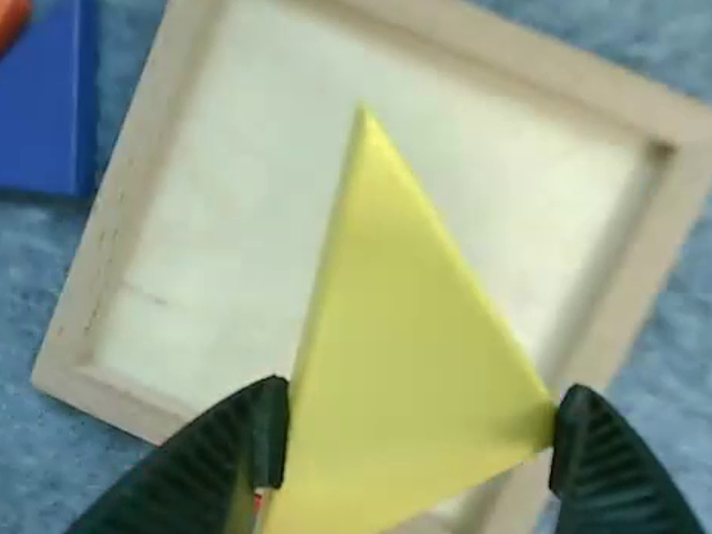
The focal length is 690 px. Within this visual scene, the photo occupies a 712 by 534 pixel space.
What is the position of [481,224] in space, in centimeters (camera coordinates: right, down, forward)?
(2.8, -1.0, 15.6)

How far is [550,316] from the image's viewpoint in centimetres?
15.7

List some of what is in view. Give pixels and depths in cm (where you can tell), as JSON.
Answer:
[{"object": "yellow triangle", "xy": [399, 315]}, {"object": "blue triangle", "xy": [17, 114], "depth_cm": 15.7}]

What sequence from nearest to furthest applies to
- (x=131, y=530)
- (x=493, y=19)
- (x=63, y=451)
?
(x=131, y=530), (x=493, y=19), (x=63, y=451)

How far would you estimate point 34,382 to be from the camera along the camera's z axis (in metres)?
0.166

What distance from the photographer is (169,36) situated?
15.3 centimetres

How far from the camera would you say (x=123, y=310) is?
0.549 feet

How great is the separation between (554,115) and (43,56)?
0.373ft

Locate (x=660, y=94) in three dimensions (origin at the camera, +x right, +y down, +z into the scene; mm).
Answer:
(64, -37, 147)

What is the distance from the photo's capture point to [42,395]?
17.5 centimetres

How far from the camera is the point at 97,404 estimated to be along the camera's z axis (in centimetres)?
16.5

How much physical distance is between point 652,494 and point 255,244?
0.330 feet

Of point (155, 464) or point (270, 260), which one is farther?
point (270, 260)

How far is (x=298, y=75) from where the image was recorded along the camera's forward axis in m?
0.156

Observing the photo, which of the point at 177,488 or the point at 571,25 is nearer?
the point at 177,488

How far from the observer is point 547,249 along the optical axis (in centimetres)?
15.5

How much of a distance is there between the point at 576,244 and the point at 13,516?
0.157 meters

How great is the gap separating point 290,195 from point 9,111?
0.066m
